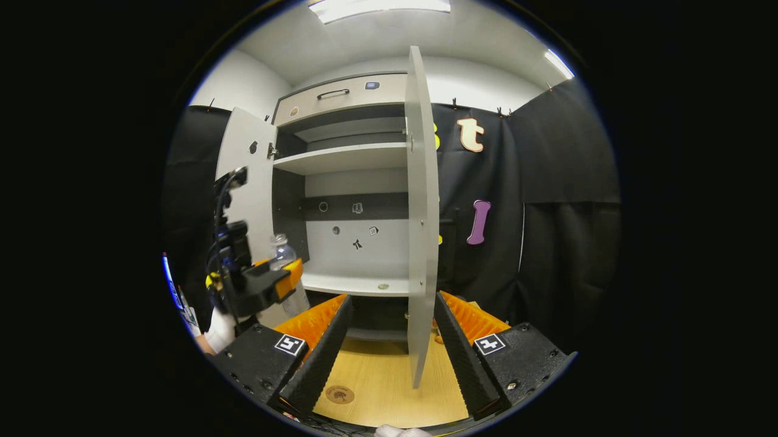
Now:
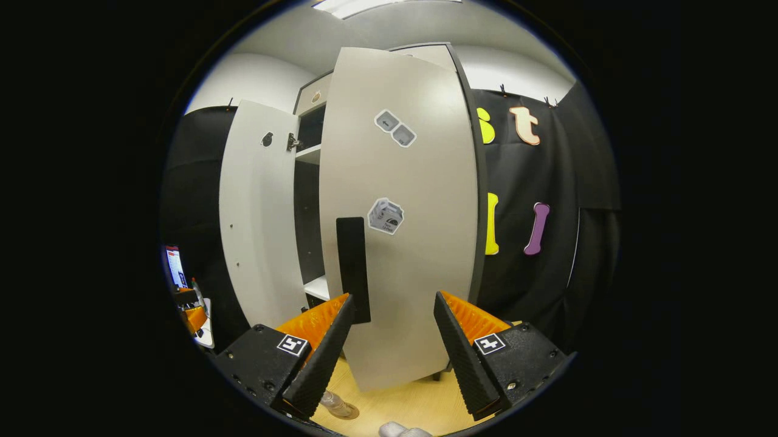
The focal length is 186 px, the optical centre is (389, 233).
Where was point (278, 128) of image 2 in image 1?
[261, 137]
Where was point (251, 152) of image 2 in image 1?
[241, 158]
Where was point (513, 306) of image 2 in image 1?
[466, 290]
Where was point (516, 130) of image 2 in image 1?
[461, 140]
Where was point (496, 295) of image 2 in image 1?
[444, 280]
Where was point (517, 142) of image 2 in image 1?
[460, 150]
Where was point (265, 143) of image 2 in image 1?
[251, 151]
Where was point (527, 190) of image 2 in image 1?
[467, 190]
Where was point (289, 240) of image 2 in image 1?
[268, 239]
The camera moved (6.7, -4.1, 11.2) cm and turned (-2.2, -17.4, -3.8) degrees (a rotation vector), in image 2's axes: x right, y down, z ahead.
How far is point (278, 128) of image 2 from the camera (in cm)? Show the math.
Match in image 1: (261, 137)
Lens distortion: too large to triangulate
Depth ≈ 35.2 cm
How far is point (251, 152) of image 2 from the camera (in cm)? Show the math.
Match in image 1: (241, 158)
Lens distortion: too large to triangulate
Depth ≈ 30.2 cm
